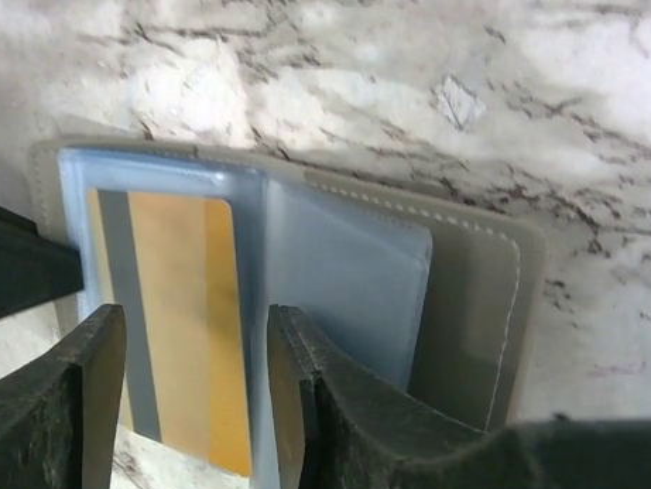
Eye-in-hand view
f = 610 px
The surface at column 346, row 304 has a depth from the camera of 14.6 cm.
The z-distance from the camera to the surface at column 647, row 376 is 13.7 cm.
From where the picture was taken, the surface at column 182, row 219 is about 16.5 cm away.
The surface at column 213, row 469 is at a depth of 20.5 cm.
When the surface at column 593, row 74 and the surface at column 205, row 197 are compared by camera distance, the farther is the surface at column 205, row 197.
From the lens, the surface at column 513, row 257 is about 14.0 cm away.
